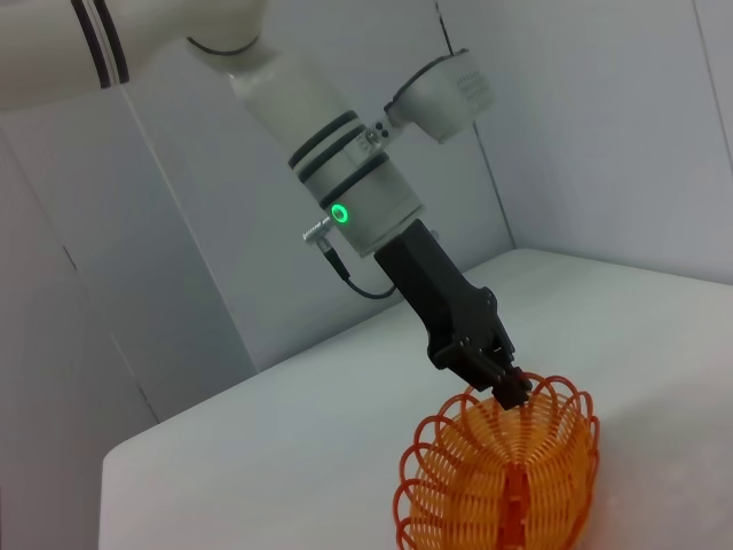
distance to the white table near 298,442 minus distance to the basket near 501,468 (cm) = 20.0
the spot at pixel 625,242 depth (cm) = 75.5
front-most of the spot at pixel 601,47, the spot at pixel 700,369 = spot at pixel 700,369
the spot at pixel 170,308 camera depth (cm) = 117.5
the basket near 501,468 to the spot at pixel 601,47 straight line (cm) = 41.7
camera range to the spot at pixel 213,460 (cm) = 69.4
